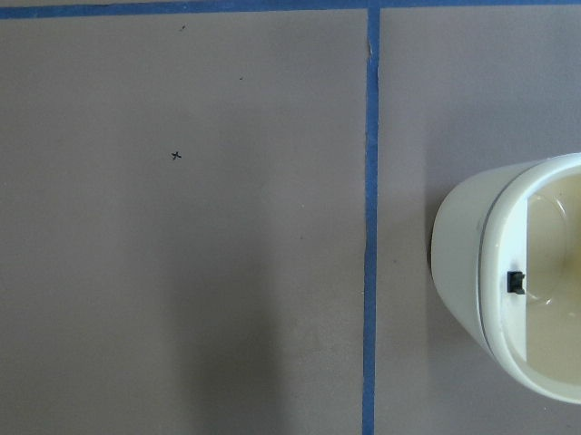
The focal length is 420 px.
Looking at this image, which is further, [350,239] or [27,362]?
[27,362]

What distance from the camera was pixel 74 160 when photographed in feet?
1.192

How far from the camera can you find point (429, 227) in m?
0.351

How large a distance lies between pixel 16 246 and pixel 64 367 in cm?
11.7

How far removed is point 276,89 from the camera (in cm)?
35.0

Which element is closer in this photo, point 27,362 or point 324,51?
point 324,51

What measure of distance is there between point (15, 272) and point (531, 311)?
444 mm

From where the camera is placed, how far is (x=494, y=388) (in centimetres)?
35.6

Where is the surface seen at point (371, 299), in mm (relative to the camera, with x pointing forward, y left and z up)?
(356, -68, -71)

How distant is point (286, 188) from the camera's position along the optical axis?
35.4cm

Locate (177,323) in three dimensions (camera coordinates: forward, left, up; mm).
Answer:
(367, 100, -94)

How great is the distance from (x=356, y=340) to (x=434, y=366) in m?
0.070

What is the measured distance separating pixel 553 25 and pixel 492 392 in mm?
308

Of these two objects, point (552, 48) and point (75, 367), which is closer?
point (552, 48)

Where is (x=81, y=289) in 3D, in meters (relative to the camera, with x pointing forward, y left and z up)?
(0.370, 0.186, -0.065)

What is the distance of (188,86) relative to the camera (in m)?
0.354

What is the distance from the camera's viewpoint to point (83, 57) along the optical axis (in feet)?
1.174

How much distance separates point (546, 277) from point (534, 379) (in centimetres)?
14.9

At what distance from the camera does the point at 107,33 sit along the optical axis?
356mm

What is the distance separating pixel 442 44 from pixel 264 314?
0.881 ft

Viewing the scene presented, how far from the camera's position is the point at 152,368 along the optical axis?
1.214 ft
